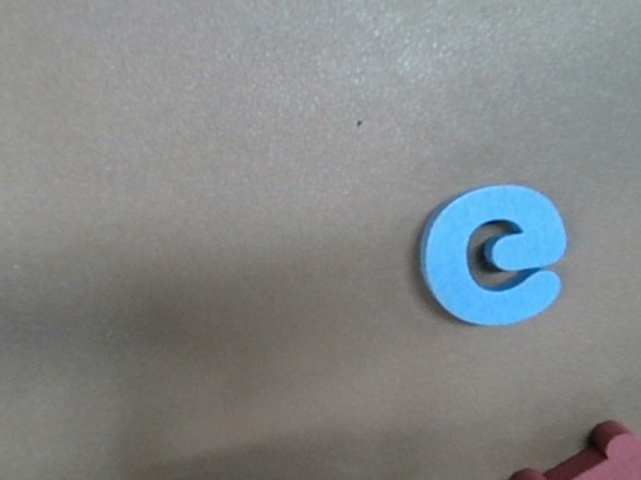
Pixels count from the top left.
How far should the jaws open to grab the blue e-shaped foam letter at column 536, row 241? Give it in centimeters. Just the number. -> 3.1
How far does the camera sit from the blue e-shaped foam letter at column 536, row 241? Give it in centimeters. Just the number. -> 14.0
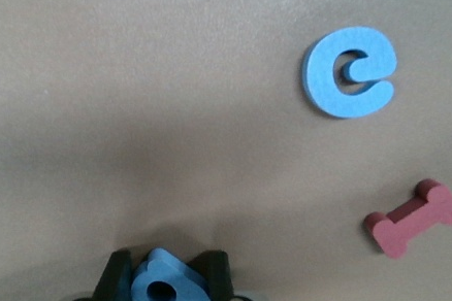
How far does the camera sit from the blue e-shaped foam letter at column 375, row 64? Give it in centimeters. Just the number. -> 13.7
